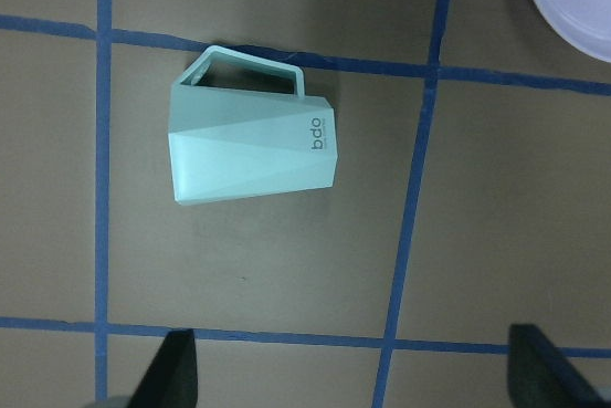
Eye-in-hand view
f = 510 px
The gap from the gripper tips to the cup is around 7.0 inches.
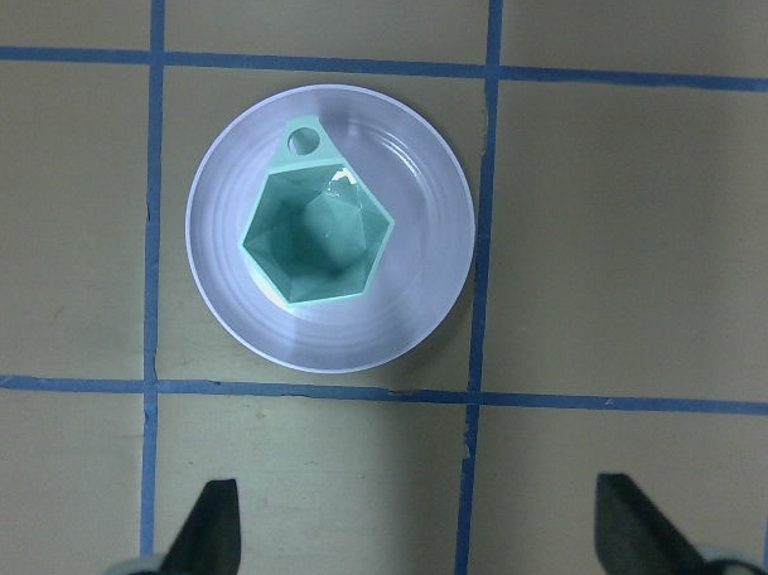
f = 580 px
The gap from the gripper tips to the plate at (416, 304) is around 10.6 inches.
